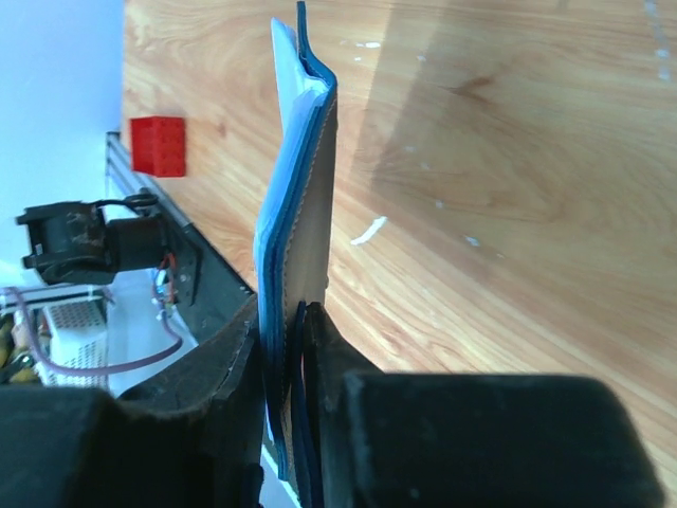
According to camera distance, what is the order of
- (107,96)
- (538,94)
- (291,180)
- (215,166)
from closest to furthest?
(291,180) → (538,94) → (215,166) → (107,96)

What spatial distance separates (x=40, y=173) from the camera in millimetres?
689

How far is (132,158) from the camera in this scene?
532 millimetres

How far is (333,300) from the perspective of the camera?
31.0 centimetres

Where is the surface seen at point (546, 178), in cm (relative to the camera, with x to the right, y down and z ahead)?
(8.5, -3.1, 19.3)

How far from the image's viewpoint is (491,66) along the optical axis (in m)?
0.205

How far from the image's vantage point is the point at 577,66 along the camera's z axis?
7.05 inches

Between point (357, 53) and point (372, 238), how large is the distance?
110 mm

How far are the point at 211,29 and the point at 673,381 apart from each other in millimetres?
421

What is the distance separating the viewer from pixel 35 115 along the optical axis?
25.44 inches

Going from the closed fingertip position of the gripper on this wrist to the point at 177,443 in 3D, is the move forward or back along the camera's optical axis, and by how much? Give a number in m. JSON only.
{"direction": "back", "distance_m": 0.101}

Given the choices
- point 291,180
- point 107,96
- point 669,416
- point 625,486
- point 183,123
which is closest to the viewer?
point 625,486

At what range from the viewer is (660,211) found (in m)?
0.164

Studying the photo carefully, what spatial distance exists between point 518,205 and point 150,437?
190 millimetres

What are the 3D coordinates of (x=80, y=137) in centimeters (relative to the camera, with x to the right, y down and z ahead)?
(-41.7, -18.9, 69.9)

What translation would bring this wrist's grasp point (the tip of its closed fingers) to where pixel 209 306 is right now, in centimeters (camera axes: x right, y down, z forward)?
(-11.9, 3.8, 32.3)

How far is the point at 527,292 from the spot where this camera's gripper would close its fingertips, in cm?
11.4

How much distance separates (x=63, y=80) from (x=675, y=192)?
29.71 inches

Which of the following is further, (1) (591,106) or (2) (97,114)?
(2) (97,114)

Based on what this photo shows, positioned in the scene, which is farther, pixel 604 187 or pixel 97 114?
pixel 97 114

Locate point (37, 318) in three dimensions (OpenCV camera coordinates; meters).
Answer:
(-0.569, 0.121, 0.812)

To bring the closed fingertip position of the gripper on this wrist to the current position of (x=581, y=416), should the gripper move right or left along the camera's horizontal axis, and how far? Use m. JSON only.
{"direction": "right", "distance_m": 0.035}

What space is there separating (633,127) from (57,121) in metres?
0.753

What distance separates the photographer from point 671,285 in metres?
0.164

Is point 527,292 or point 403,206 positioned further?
point 403,206

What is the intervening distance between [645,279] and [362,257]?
14.9 centimetres

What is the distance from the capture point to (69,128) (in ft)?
2.239
